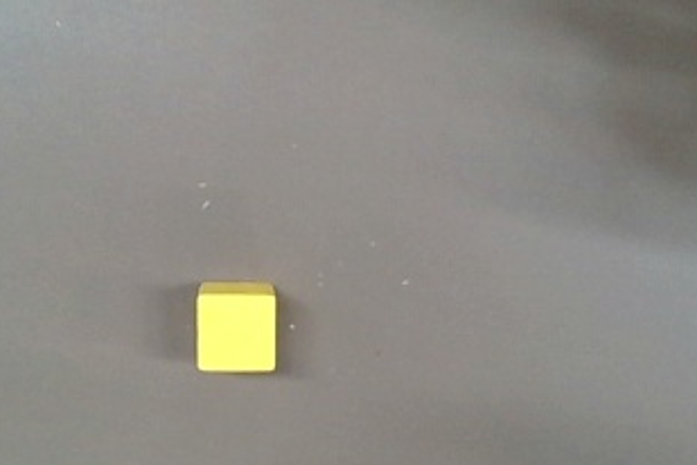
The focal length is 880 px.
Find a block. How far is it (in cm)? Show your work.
Location: (233, 308)
Edges: (236, 283), (236, 371)
Size in the image = 371 − 283 = 88 px
Real size ≈ 5.6 cm
Distance from the camera = focal length × real size / size in the image = 880 × 5.6 / 88 = 56.0 cm
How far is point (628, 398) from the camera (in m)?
0.618
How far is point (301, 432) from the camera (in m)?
0.613
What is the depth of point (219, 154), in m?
0.595
